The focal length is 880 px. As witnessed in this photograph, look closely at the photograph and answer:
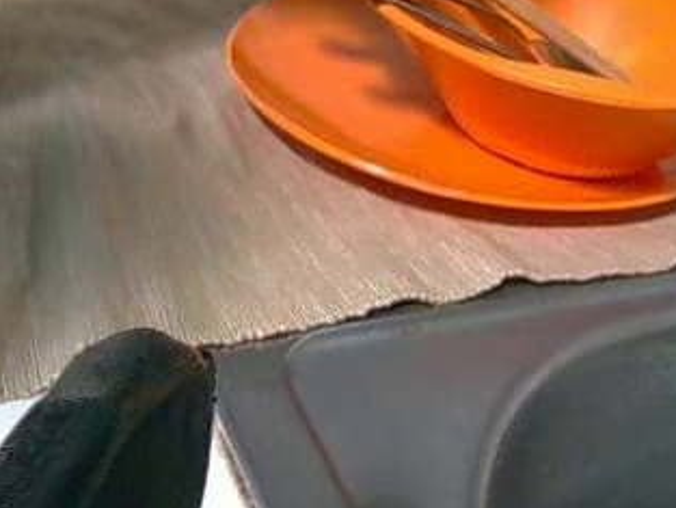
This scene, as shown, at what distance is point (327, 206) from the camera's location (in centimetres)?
29.7

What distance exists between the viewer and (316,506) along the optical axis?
19.2 cm

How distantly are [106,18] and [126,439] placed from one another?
367 mm

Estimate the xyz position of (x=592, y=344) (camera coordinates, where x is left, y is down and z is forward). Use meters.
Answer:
(-0.081, 0.029, 0.264)

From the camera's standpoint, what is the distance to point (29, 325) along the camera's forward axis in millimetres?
234

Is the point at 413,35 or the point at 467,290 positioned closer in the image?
the point at 467,290

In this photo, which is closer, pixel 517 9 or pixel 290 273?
pixel 290 273

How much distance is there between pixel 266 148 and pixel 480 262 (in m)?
0.097

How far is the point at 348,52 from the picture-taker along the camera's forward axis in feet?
1.352

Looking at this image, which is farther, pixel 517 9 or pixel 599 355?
pixel 517 9

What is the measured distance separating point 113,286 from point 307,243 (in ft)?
0.200

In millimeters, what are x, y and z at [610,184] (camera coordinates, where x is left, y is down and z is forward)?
(-107, -27, 329)

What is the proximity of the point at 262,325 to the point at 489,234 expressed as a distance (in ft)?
0.306

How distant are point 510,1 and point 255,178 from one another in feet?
0.449

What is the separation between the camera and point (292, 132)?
314 millimetres

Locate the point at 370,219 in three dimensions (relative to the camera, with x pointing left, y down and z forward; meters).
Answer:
(-0.011, -0.011, 0.292)

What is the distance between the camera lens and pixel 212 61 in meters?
0.387

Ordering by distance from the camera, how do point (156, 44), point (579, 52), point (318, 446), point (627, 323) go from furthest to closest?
point (156, 44) > point (579, 52) > point (627, 323) > point (318, 446)

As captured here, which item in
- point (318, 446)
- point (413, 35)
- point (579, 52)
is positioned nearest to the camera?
point (318, 446)

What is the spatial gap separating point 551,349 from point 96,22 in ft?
0.861

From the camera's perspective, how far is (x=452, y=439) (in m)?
0.218

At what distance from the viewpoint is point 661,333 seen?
0.926 feet

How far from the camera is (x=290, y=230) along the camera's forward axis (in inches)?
11.11
